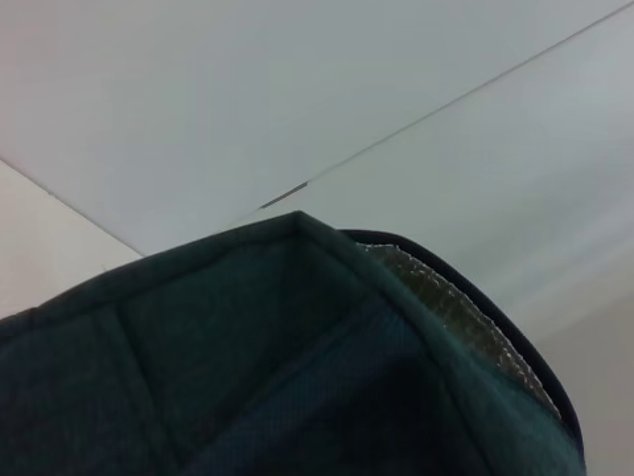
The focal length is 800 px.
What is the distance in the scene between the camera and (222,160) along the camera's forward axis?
572 millimetres

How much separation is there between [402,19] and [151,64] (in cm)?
16.2

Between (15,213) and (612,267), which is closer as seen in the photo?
(15,213)

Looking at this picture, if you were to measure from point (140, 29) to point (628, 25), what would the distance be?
1.291 ft

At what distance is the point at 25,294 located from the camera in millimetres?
439

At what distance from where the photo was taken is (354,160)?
25.17 inches

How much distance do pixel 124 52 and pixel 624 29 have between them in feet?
1.30

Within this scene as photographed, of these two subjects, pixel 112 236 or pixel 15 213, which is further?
pixel 112 236

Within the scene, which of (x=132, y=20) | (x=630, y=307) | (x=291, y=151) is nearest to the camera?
(x=132, y=20)

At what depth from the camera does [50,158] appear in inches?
19.89

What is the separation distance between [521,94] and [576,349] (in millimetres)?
929

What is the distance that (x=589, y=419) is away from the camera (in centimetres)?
147.5

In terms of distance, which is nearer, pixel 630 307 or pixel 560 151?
pixel 560 151

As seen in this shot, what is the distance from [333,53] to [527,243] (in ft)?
1.74

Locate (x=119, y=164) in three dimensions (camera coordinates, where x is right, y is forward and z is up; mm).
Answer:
(-130, 535, 49)

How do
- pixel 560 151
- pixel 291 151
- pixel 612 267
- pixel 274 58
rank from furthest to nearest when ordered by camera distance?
pixel 612 267, pixel 560 151, pixel 291 151, pixel 274 58

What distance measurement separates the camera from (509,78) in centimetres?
62.4

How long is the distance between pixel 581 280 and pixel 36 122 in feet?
3.09

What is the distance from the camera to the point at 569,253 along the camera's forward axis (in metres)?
1.07

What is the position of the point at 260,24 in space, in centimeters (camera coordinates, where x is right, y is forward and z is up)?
(-3.2, 46.4, 12.4)

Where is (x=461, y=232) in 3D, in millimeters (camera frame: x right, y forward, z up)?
(154, 852, 6)

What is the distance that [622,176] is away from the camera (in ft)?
2.96

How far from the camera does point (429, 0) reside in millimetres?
504
